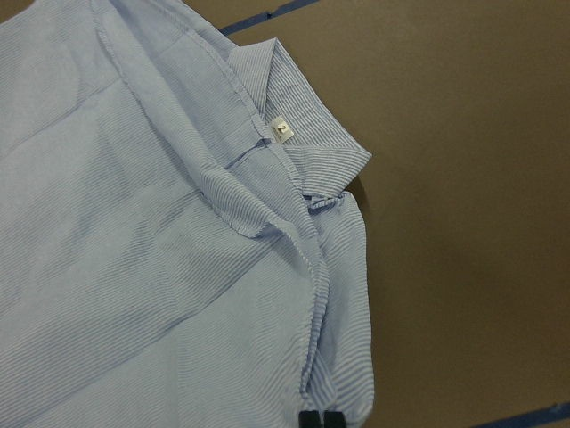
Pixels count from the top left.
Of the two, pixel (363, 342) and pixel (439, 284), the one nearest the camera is pixel (363, 342).
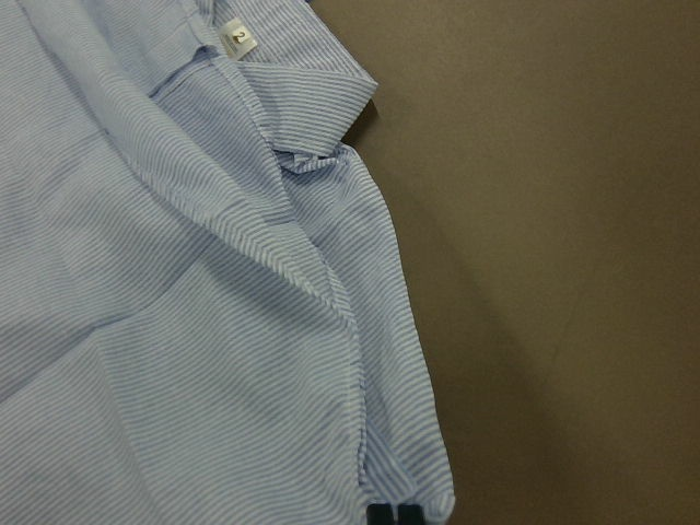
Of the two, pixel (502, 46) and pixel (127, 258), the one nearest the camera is pixel (127, 258).
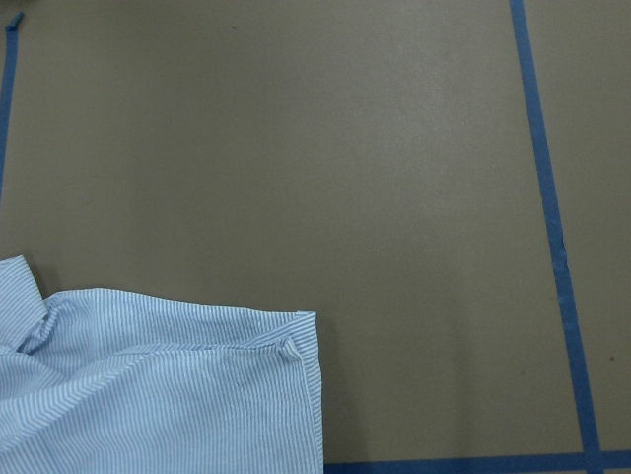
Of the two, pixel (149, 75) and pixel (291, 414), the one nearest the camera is pixel (291, 414).
